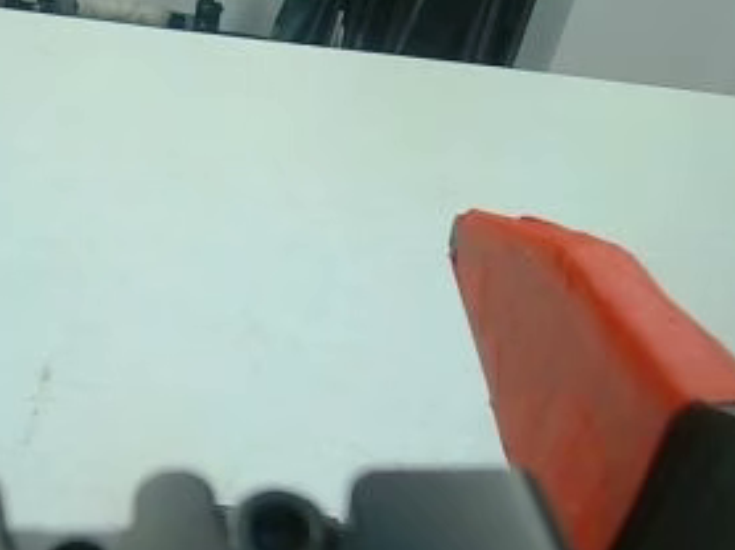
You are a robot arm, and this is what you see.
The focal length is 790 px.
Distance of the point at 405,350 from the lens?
28.2 centimeters
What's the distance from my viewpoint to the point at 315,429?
22.8 centimeters
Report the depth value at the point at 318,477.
20.8 centimeters
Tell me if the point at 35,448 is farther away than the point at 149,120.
no
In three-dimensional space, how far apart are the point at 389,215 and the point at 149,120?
14.6 centimeters
